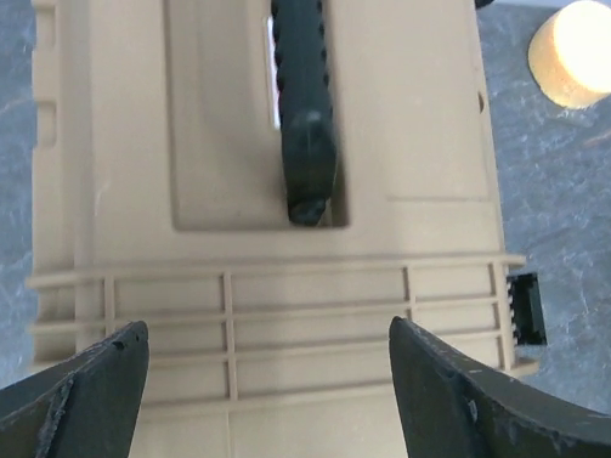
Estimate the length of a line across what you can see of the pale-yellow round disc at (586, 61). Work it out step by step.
Actual size ≈ 10.4 cm
Endpoints: (555, 12), (607, 95)
Size in pixels = √((607 - 555)² + (95 - 12)²) = 98 px
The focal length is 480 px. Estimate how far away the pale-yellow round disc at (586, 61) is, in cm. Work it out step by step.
Depth = focal length × actual size / size in pixels = 480 × 10.4 / 98 = 50.9 cm
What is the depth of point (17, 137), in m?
0.393
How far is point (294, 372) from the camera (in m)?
0.203
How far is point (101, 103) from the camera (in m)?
0.200
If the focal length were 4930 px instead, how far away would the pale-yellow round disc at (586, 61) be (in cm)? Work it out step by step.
Depth = focal length × actual size / size in pixels = 4930 × 10.4 / 98 = 523.2 cm
